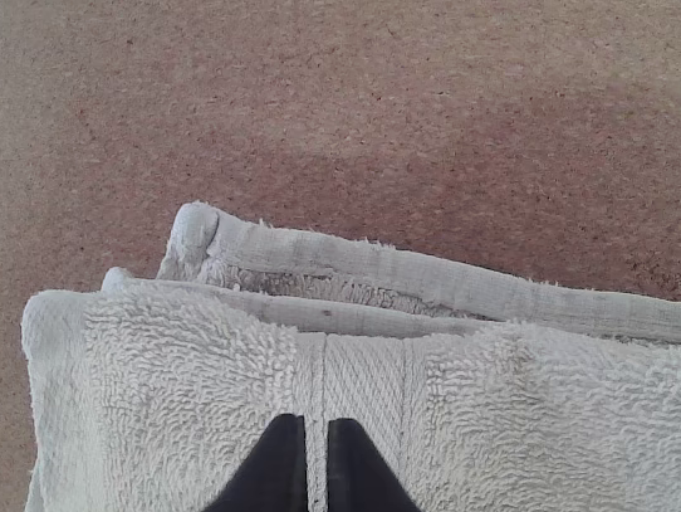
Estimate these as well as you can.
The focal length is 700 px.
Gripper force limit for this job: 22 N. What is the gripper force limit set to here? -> The gripper force limit is 22 N.
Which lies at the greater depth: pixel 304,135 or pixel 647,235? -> Pixel 304,135.
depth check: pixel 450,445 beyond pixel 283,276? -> No.
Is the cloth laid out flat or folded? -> Folded
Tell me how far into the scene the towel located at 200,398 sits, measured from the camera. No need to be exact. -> Around 146 mm.
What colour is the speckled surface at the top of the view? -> It is a speckled reddish-brown and tan.
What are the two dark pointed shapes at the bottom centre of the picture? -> They look like the tips of the gripper's jaws.
